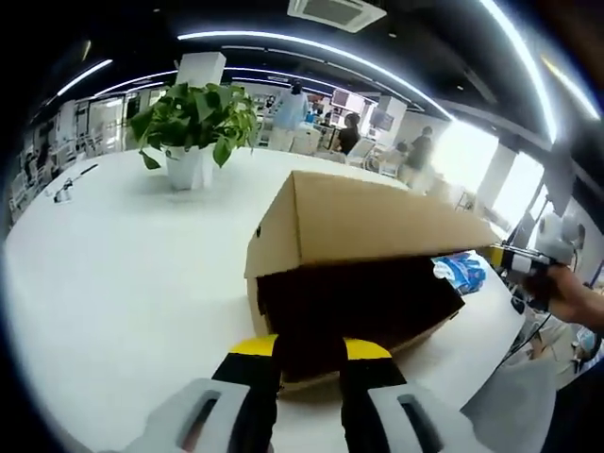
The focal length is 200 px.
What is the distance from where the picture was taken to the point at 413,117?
404.4cm

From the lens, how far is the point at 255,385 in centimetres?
6.1

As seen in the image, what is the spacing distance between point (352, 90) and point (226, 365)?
6273 mm

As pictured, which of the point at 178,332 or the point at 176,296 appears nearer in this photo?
the point at 178,332

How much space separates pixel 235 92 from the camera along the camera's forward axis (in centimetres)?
33.3

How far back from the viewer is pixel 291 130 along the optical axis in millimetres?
2293

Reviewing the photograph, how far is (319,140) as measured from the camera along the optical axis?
2673 mm

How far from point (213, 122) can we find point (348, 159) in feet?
7.437

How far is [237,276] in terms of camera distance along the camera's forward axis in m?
0.288

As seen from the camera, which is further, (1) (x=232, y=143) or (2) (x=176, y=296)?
(1) (x=232, y=143)

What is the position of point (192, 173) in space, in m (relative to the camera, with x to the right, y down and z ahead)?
(-0.298, -0.181, 0.420)

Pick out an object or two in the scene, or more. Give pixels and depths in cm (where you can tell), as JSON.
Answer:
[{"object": "potted plant", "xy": [193, 127], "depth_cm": 31.6}, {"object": "white table", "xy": [123, 274]}, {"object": "shoe box", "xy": [368, 274]}]

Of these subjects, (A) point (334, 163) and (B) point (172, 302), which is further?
(A) point (334, 163)

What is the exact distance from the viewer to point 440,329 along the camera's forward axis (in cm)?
29.8

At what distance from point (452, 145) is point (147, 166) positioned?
17.393ft

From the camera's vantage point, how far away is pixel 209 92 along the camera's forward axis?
282mm

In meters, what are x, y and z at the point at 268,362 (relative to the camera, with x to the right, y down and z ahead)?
(-0.019, 0.053, 0.077)

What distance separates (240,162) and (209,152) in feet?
0.885
